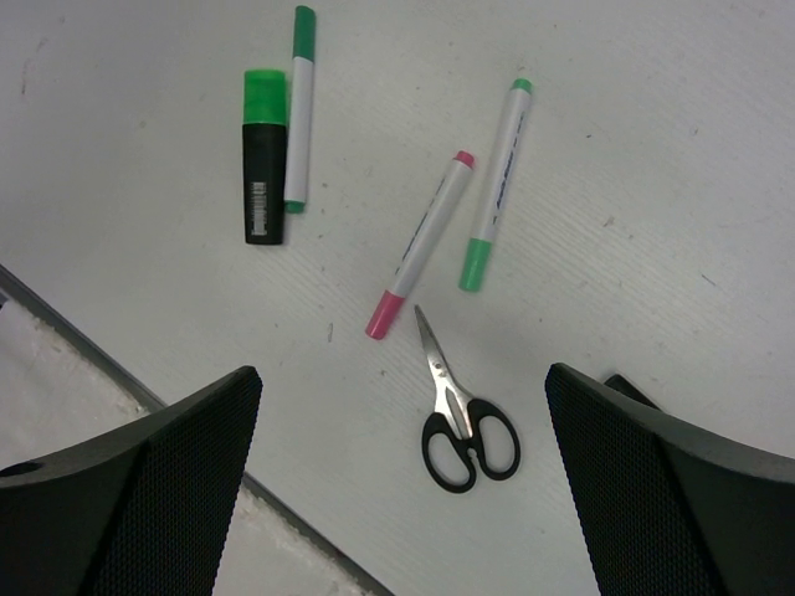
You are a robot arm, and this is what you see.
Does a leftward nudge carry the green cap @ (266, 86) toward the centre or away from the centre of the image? away from the centre
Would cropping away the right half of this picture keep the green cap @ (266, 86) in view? yes
